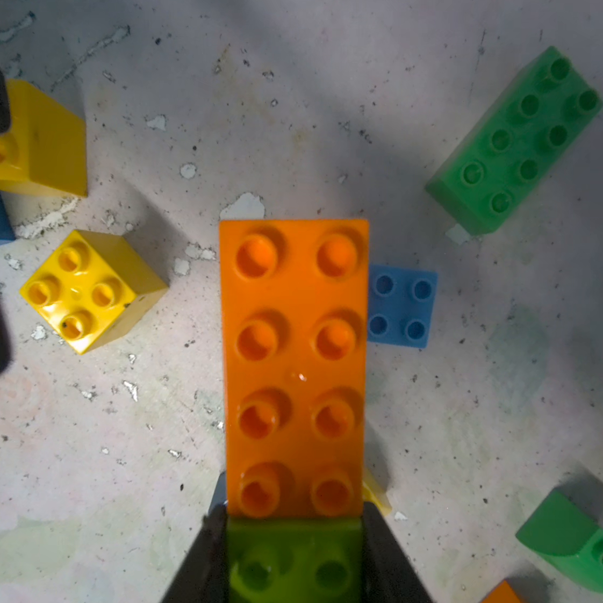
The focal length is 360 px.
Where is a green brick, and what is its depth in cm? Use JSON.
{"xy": [547, 106], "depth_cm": 14.6}
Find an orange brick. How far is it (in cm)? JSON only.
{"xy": [293, 267], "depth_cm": 7.1}
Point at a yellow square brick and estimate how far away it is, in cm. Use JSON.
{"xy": [95, 287], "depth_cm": 13.3}
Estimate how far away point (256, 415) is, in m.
0.07
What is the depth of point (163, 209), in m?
0.17
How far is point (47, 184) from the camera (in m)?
0.14
